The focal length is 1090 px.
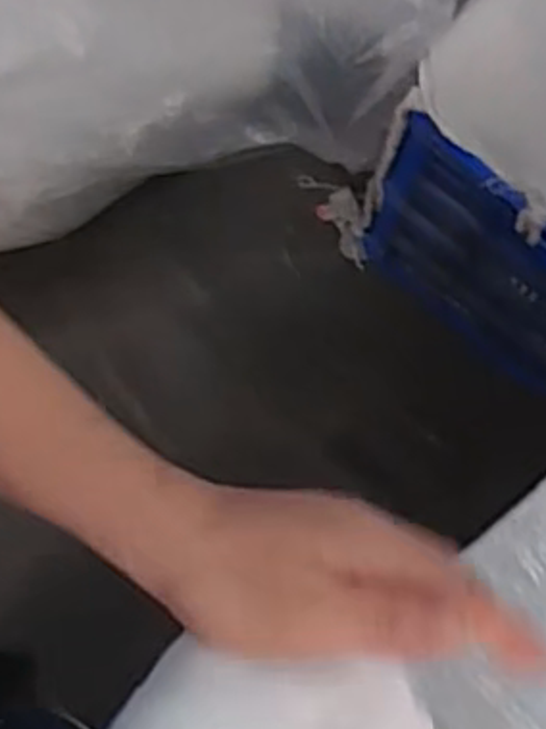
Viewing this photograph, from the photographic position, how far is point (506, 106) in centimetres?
129.4

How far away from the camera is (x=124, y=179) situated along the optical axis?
4.393 ft

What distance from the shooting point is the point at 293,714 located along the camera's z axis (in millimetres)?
434

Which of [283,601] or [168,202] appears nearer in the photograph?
[283,601]

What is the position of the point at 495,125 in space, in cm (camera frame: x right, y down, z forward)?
(26.4, -28.6, 129.3)

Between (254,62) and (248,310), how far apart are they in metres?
0.410

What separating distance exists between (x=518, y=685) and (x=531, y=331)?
679 millimetres

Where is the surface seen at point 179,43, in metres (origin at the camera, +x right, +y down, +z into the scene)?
(-0.108, -0.371, 1.227)

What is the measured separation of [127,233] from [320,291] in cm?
29.3

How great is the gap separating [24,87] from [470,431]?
29.96 inches

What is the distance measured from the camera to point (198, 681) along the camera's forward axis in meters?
0.432

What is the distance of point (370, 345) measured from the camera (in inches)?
61.63

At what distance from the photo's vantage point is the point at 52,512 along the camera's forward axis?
43.8 cm

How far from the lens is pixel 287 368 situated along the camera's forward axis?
5.143 ft

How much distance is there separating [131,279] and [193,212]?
5.25 inches

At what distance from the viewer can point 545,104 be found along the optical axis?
1.305 metres

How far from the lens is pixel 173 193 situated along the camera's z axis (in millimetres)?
1568

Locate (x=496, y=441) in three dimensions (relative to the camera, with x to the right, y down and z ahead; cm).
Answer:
(30.2, 10.2, 150.1)

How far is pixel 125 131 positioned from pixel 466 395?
0.602 metres

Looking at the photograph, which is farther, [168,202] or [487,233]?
[168,202]

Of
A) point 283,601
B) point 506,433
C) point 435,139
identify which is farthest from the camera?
point 506,433

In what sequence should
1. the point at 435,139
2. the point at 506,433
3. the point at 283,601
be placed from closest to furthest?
the point at 283,601 → the point at 435,139 → the point at 506,433

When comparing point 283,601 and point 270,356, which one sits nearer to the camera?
point 283,601
